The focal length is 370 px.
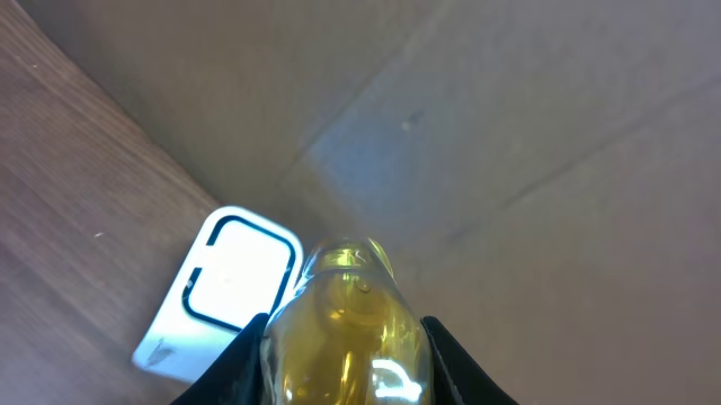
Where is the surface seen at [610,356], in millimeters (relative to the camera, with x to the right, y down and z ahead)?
(210, 129, 300)

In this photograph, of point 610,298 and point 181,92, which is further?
point 181,92

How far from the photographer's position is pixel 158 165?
14.97 inches

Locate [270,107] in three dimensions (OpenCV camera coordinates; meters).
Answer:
(-0.079, -0.086, 0.335)

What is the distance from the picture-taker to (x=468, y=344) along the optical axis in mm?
359

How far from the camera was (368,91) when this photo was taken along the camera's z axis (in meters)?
0.29

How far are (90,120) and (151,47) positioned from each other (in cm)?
9.5

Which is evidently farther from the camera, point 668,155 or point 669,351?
point 669,351

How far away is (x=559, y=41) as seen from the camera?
0.22m

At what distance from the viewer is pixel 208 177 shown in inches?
15.98

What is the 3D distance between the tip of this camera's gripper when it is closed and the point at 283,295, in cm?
21.6

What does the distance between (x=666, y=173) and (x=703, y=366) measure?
161 millimetres

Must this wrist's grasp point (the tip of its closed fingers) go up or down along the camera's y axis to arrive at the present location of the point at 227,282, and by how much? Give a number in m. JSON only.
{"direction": "down", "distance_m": 0.028}

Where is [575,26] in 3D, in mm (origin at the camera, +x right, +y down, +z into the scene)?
(129, -104, 215)

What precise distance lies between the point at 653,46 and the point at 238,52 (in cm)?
30.2

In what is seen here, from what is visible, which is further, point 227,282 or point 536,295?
point 536,295

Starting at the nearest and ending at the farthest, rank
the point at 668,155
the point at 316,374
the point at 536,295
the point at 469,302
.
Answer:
the point at 316,374, the point at 668,155, the point at 536,295, the point at 469,302

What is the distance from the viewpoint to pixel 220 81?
0.35 m

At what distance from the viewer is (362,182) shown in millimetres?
328

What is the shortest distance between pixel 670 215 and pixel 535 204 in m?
0.08

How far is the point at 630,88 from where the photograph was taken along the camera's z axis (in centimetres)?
21.7

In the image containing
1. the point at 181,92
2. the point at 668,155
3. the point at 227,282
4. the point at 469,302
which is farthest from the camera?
the point at 181,92

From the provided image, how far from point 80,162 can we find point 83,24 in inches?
6.83

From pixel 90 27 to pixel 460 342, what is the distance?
20.15 inches

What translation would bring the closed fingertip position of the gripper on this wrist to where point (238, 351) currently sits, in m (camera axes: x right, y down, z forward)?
(-0.023, -0.005, -0.023)

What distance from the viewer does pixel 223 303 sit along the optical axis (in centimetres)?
27.1

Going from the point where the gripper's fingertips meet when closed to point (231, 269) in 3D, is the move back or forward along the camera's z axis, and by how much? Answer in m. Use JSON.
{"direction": "forward", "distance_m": 0.187}
